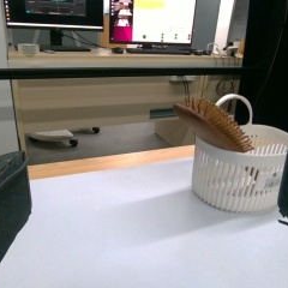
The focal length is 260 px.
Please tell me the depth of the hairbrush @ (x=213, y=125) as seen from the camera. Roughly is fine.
I'd say 13 in.
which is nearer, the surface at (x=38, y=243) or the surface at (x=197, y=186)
I'd say the surface at (x=38, y=243).
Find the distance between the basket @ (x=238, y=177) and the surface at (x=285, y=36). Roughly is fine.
I'd say 54 in.
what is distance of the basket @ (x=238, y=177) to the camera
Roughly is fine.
Roughly 15 in.
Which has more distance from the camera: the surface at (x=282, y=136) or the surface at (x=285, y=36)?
Probably the surface at (x=285, y=36).
